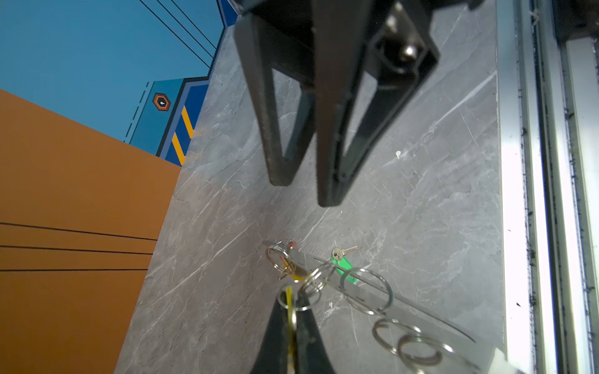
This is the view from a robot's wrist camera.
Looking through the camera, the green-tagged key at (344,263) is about 0.33 m away.
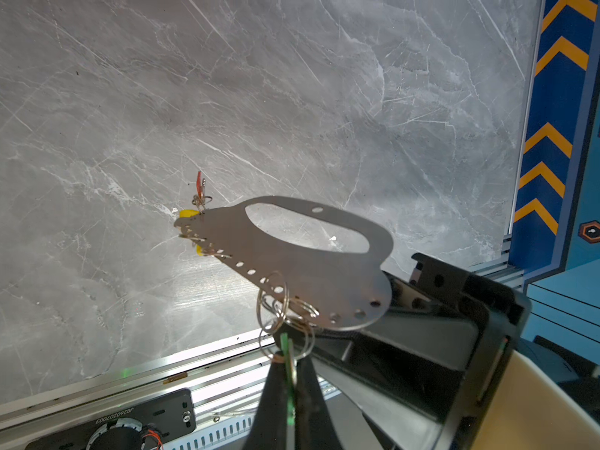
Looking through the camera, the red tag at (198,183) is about 0.32 m away.
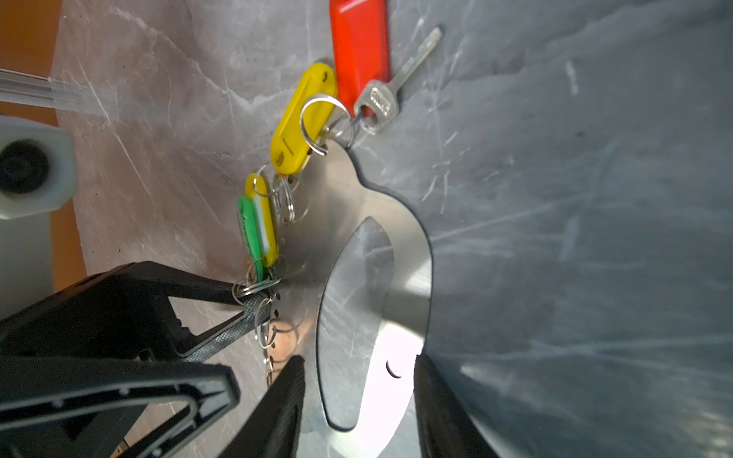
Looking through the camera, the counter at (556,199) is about 0.07 m away.
